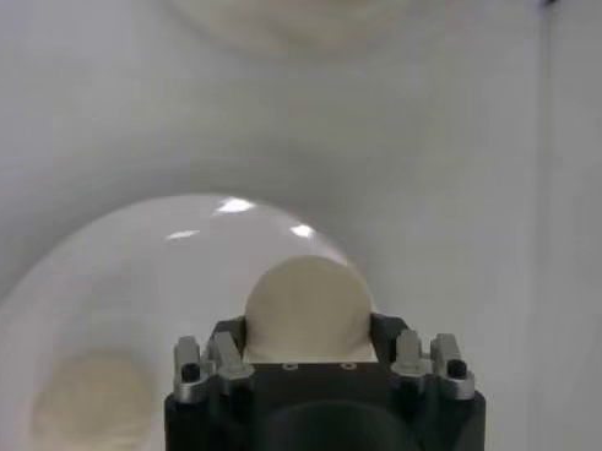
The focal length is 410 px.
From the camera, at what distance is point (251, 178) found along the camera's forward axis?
31.4cm

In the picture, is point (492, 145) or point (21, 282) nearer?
point (21, 282)

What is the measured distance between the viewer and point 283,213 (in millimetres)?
312

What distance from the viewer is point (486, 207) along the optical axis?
0.380 meters

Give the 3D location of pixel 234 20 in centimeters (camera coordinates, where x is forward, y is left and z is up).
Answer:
(31.6, 5.2, 16.0)

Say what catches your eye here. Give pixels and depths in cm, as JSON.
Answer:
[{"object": "plate", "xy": [115, 294], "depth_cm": 27.9}]

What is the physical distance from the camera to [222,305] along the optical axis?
0.986 feet

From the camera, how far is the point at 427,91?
0.363m

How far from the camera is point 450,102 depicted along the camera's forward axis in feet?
1.218

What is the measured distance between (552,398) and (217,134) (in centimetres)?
39.8

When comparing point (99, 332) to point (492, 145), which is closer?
point (99, 332)

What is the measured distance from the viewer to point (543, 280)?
0.395 m

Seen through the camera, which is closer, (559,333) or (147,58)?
(147,58)

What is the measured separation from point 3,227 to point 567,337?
0.491 meters

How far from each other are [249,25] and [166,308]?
0.227 meters

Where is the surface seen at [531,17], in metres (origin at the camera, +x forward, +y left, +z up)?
(0.396, -0.223, 0.201)

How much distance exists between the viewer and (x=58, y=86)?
0.915 feet

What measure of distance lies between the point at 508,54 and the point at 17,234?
17.51 inches
